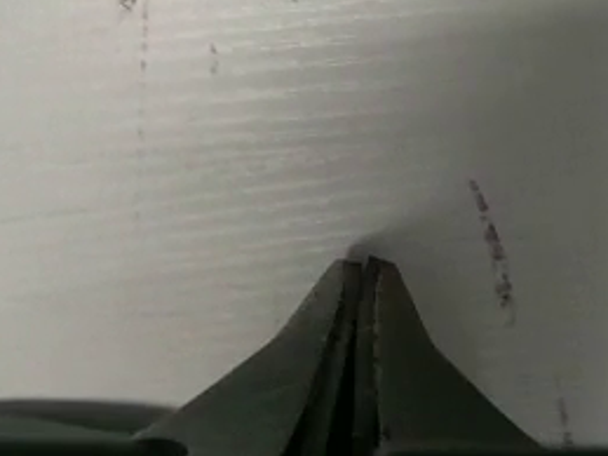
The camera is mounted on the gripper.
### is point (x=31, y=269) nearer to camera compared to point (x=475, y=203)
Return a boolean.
False

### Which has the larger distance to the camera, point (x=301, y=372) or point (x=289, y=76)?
point (x=289, y=76)

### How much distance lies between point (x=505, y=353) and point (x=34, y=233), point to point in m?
0.081

